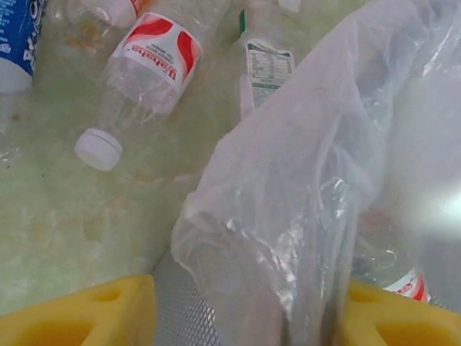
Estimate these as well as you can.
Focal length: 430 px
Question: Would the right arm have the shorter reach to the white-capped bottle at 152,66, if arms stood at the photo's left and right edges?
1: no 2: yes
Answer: 1

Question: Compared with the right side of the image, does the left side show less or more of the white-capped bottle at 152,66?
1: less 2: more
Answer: 2

